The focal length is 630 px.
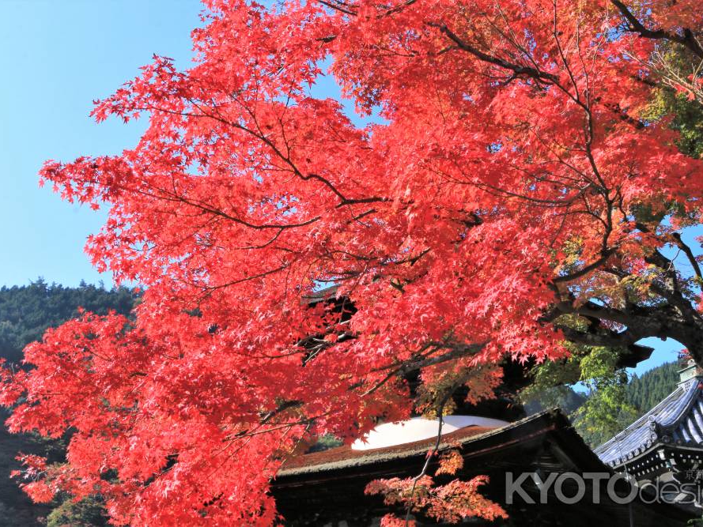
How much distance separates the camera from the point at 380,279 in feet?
25.9

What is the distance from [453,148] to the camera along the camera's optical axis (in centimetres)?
639

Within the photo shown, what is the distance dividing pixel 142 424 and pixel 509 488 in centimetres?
507

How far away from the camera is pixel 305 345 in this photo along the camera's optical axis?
9.34 meters

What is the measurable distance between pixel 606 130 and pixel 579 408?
9.27 metres

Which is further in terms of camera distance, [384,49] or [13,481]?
[13,481]

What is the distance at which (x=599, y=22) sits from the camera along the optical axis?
8807 millimetres

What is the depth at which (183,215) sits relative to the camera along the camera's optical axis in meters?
7.65

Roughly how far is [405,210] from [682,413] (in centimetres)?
1378

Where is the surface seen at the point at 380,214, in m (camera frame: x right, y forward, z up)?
(0.35, 7.52, 0.59)

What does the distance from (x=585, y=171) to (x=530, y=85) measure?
1.52m

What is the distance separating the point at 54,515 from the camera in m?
32.3

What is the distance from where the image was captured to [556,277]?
24.2 ft

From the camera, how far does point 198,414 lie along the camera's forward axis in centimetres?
675

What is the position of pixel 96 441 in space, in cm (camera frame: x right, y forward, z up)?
(-405, 1009, -282)

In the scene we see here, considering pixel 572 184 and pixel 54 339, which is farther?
pixel 54 339

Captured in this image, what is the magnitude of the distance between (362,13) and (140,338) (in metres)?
5.62

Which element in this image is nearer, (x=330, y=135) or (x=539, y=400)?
(x=330, y=135)

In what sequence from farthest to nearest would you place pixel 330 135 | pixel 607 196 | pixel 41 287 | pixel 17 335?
pixel 41 287 > pixel 17 335 > pixel 330 135 > pixel 607 196

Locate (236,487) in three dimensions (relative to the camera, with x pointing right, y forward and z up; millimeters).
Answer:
(-1388, 7665, -2712)

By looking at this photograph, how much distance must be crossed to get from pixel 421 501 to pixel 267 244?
12.9 feet

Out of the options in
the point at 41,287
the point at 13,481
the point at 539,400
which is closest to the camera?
the point at 539,400

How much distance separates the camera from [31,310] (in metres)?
71.5
